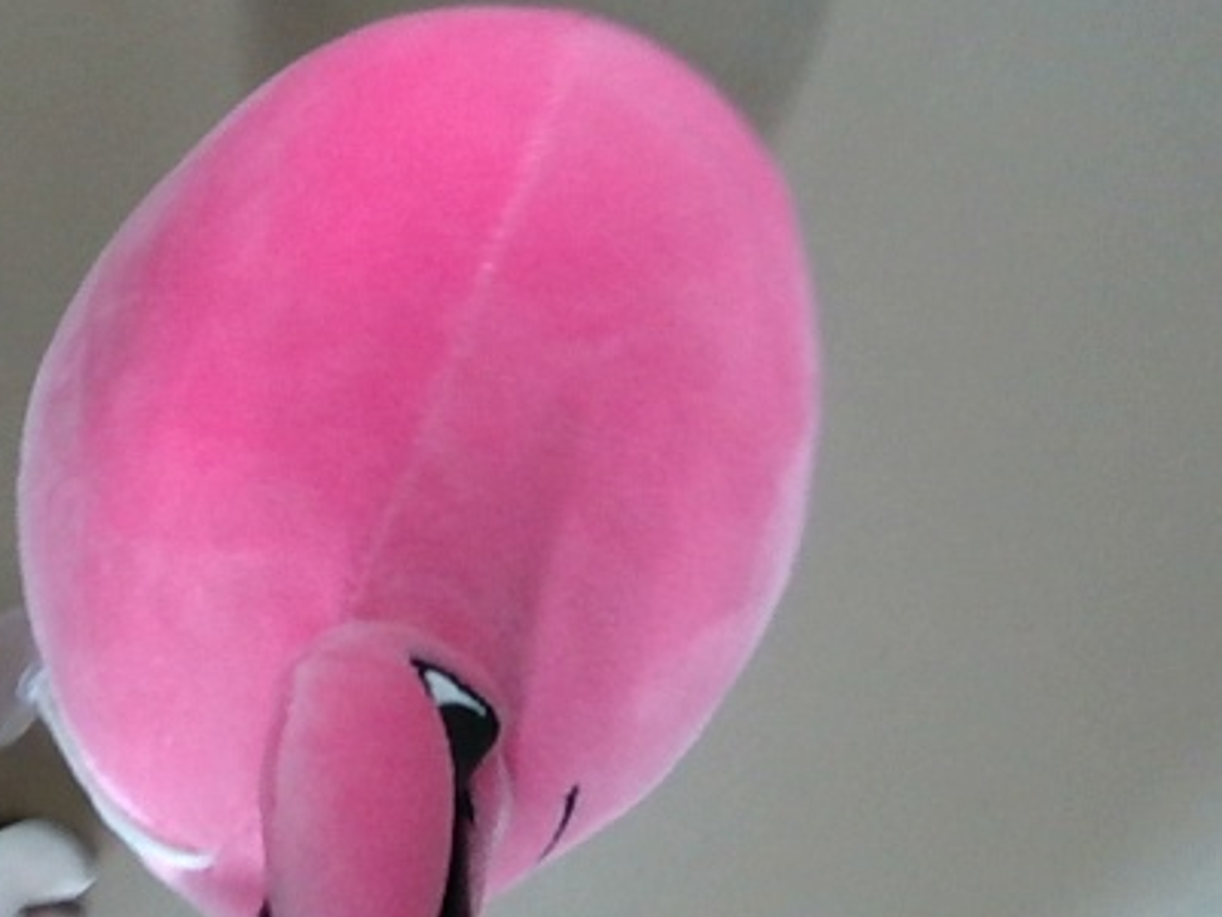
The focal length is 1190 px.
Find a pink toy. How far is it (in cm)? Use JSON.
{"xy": [426, 401], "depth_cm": 17.6}
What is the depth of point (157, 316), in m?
0.191
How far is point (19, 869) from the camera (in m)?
0.496
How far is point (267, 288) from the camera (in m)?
0.185
